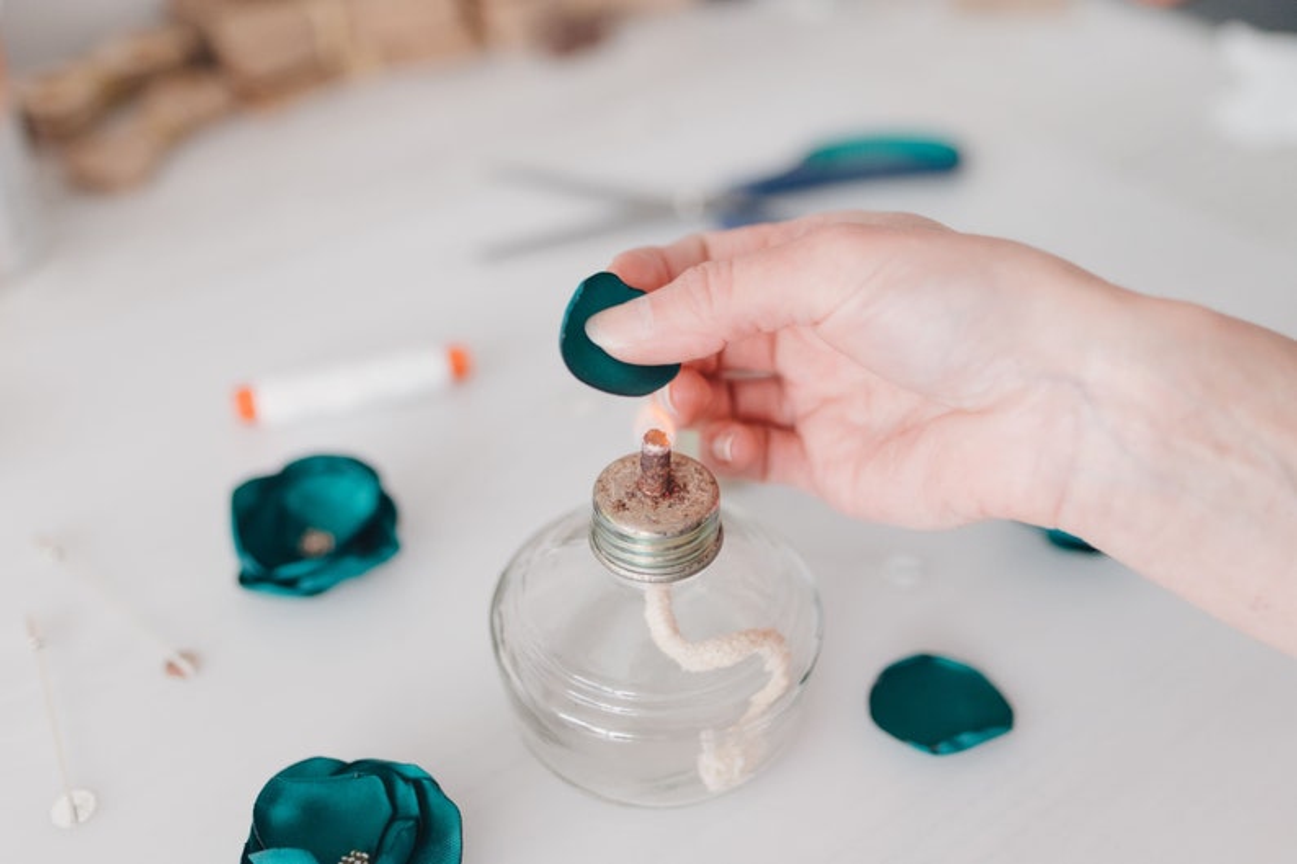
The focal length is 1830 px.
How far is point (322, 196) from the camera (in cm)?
72.8
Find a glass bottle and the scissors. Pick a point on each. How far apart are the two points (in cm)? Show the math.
Glass bottle: pixel (655, 636), depth ~ 48.5 cm
Scissors: pixel (737, 195), depth ~ 70.1 cm
Difference in the image plane ~ 14.8 cm
Depth difference = 70.1 - 48.5 = 21.6 cm
Straight-line distance = sqrt(difference in the image plane**2 + depth difference**2) = sqrt(14.8**2 + 21.6**2) = 26.2 cm
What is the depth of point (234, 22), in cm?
76.3
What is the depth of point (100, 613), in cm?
54.3
